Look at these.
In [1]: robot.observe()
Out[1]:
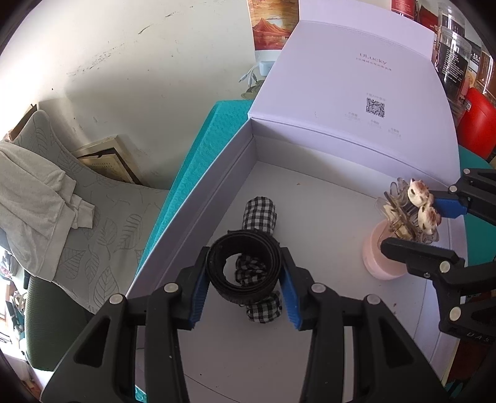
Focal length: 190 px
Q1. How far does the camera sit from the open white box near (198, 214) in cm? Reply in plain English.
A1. Around 13.6cm.

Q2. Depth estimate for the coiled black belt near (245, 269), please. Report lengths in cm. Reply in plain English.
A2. 12.0cm, roughly.

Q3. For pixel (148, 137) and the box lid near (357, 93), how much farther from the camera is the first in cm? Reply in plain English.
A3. Looks like 37.8cm.

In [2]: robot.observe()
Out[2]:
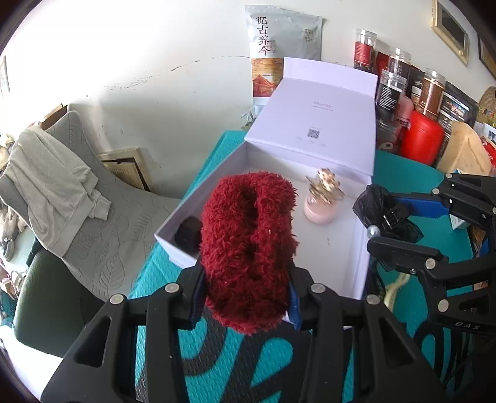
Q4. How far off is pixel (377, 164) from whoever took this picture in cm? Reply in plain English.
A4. Maybe 32.1cm.

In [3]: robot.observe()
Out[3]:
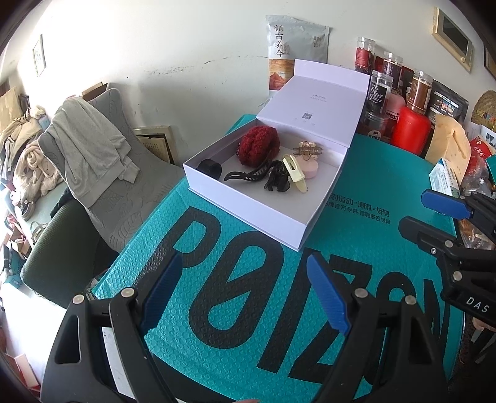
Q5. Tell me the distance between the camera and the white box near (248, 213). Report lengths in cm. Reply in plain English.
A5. About 27.3cm from the camera.

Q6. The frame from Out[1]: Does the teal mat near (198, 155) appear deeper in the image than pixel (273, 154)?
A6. yes

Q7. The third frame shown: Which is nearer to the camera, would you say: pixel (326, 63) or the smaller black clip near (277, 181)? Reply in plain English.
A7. The smaller black clip near (277, 181) is nearer.

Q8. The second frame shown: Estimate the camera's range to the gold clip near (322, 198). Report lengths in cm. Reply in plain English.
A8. Its depth is about 24.4cm.

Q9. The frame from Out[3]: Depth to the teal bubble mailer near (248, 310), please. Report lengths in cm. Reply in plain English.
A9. I'd say 20.3cm.

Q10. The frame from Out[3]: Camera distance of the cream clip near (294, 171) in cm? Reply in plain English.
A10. That's 32.3cm.

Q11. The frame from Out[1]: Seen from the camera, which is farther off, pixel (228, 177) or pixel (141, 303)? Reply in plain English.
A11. Pixel (228, 177) lies farther out.

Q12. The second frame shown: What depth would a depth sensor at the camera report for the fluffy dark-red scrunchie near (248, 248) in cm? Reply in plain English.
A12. Close to 9.5cm.

